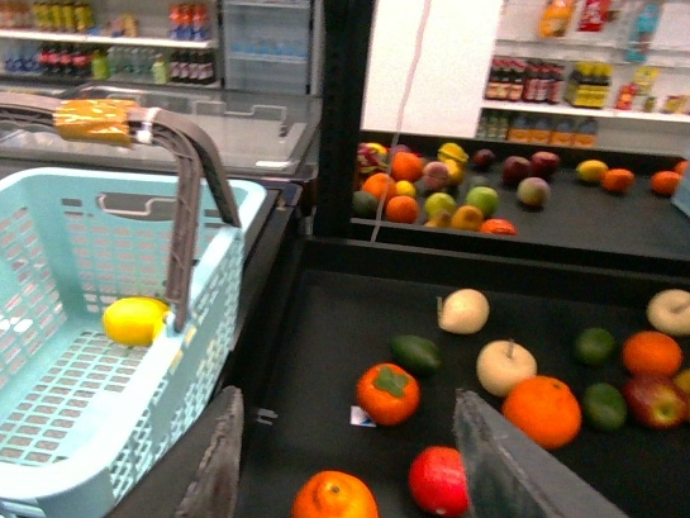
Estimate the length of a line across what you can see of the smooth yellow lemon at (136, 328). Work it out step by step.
Real size ~ 5.6 cm
Endpoints: (136, 296), (136, 346)
Size in pixels = 346 - 296 = 50 px
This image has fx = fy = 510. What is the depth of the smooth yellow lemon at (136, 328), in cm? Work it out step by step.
Depth = focal length * real size / size in pixels = 510 * 5.6 / 50 = 57.1 cm
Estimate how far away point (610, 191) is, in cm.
145.5
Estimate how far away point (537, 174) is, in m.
1.504
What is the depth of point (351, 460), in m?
0.652
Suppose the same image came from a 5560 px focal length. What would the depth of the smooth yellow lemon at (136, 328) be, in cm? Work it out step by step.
Depth = focal length * real size / size in pixels = 5560 * 5.6 / 50 = 622.7 cm
